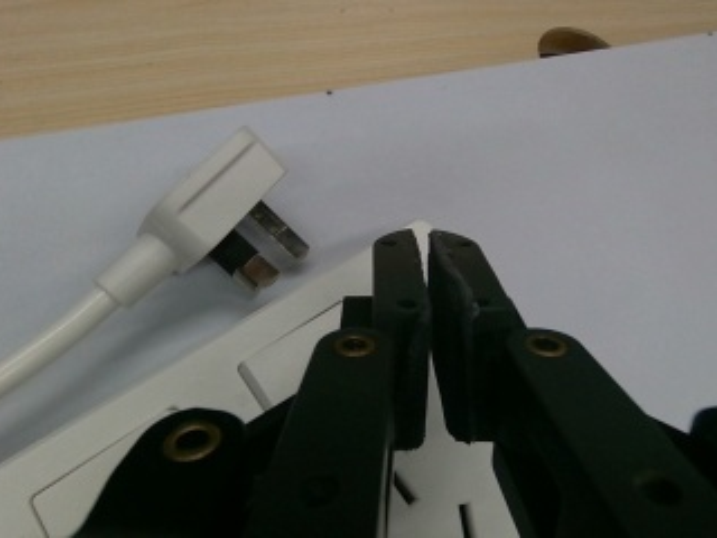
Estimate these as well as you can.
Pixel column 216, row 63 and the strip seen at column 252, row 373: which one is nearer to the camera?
strip seen at column 252, row 373
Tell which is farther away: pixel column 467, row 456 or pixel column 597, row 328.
pixel column 597, row 328
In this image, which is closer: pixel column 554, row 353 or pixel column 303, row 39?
pixel column 554, row 353
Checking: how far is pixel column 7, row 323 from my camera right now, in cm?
13.2
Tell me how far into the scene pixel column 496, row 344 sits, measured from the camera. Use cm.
7.8
